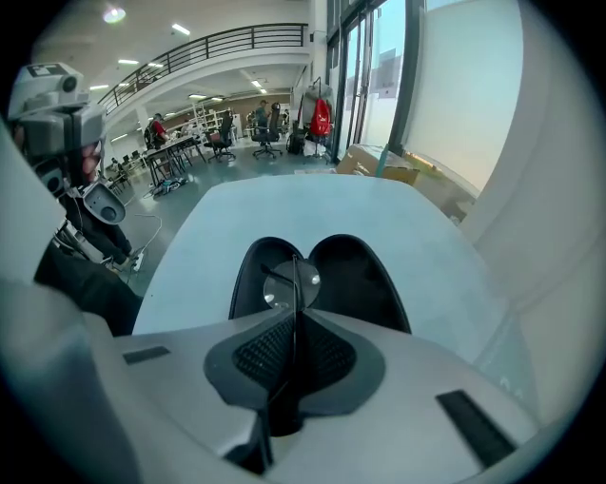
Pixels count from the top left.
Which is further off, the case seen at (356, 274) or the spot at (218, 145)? The spot at (218, 145).
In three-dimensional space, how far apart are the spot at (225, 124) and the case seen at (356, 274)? 3.63 meters.
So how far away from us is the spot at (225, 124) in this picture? 2.22 meters.
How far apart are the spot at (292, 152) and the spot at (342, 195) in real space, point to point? 3.25 meters.
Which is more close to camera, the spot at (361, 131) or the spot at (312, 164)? The spot at (361, 131).
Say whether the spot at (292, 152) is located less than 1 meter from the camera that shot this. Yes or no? No.
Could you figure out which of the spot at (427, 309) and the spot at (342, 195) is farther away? The spot at (342, 195).
